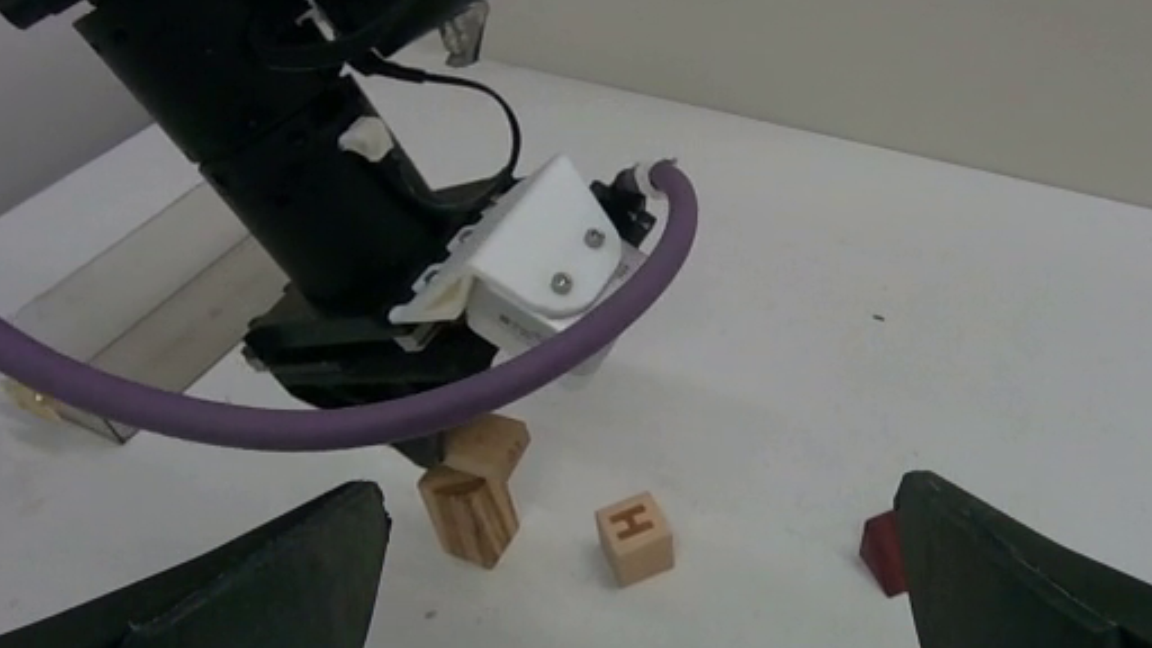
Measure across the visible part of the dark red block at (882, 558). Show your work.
Actual size ≈ 3.9 cm
Opposite edges: (875, 519), (889, 597)
Size in pixels = √((889 − 875)² + (597 − 519)²) = 79 px
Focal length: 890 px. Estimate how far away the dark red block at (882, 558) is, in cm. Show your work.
Distance from the camera = focal length × actual size / size in pixels = 890 × 3.9 / 79 = 43.9 cm
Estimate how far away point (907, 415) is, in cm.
50.9
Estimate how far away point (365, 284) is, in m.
0.288
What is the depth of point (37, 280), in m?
0.635
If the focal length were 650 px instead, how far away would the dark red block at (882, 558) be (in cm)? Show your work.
Distance from the camera = focal length × actual size / size in pixels = 650 × 3.9 / 79 = 32.1 cm
